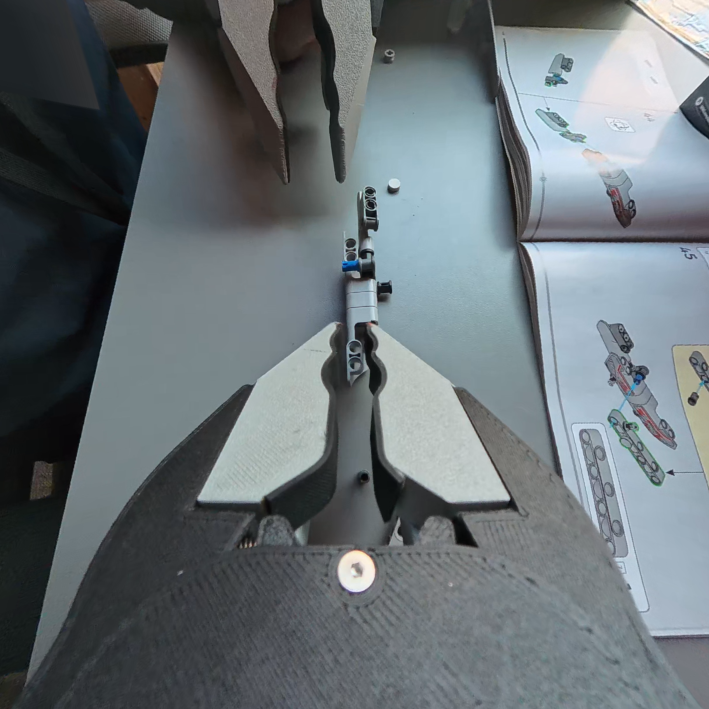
direct distance the slim grey lego assembly seen at (x=361, y=298)–the grey table seen at (x=224, y=306) = 8.0 cm
the grey table seen at (x=224, y=306) depth (from camera) = 17.6 cm
farther of the slim grey lego assembly seen at (x=361, y=298) and pixel (x=179, y=39) = pixel (x=179, y=39)
direct distance pixel (x=120, y=426)–pixel (x=179, y=39) = 28.6 cm
pixel (x=240, y=629) distance from lens = 4.3 cm
farther item, pixel (x=268, y=385) vs pixel (x=176, y=103) = pixel (x=176, y=103)
